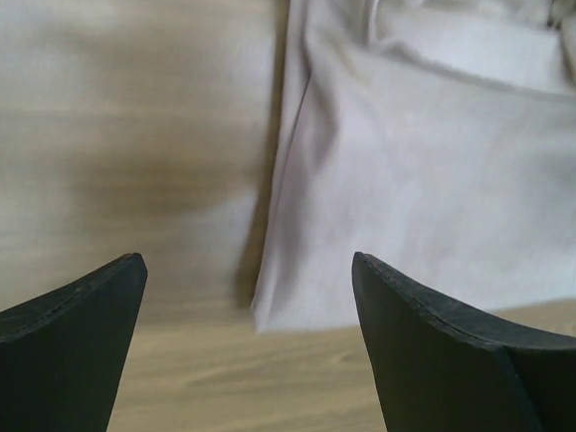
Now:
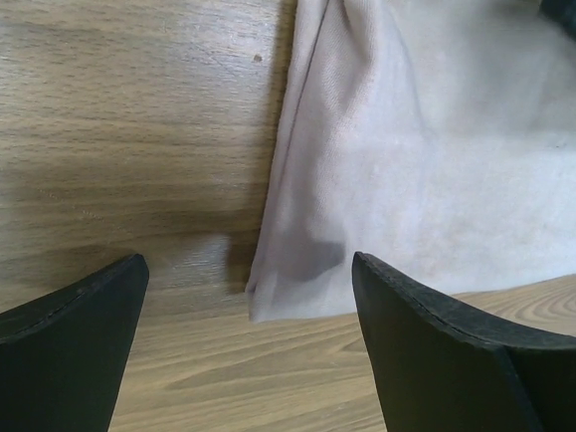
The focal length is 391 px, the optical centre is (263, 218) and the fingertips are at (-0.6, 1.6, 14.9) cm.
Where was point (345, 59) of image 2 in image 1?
[319, 126]
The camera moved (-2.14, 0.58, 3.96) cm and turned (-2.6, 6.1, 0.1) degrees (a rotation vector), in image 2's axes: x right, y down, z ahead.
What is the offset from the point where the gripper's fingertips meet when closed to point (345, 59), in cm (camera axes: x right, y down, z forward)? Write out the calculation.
Same point in image 1: (319, 126)
Lens distortion: small
Corrected for the turn = (319, 126) rotated by (2.6, -6.1, -0.1) degrees = (277, 108)
Parallax in x = 277 − 345 = -68 px
Pixels from centre = 277 − 263 = 14 px
Depth = (focal length × move right − pixels from centre × move ahead) ÷ parallax = (391 × (-2.14) − 14 × 3.96) ÷ (-68) = (-836.74 − 55.44) ÷ (-68) = -892.18 ÷ (-68) = 13.1 cm
Right of the camera = (x − centre x) × depth ÷ focal length = (345 − 263) × 13.1 ÷ 391 = 2.7 cm
Down from the camera = (y − centre y) × depth ÷ focal length = (59 − 218) × 13.1 ÷ 391 = -5.3 cm
From the fingertips = (right, down, depth) − fingertips = (2.7, -5.3, 13.1) − (-0.6, 1.6, 14.9) = (3.3, -6.9, -1.8) cm
Between the fingers? no
